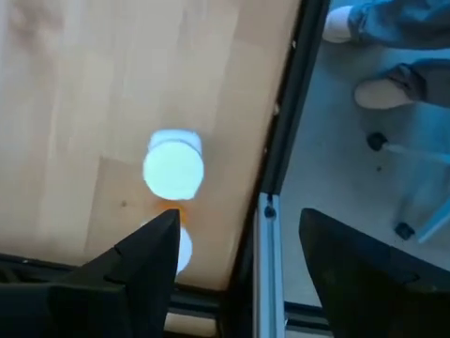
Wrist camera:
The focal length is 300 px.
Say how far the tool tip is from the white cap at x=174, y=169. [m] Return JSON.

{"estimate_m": 0.096}

